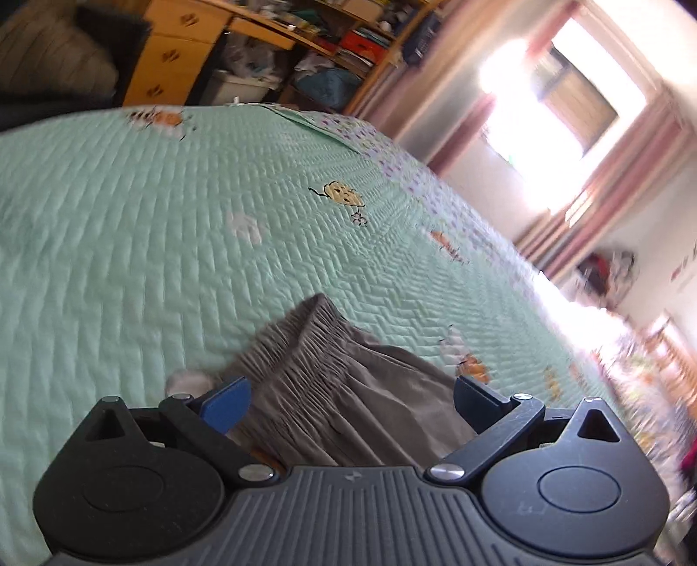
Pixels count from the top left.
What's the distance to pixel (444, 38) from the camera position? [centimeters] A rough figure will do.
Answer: about 161cm
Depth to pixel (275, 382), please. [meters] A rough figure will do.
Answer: about 0.18m
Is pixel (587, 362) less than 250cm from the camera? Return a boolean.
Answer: true
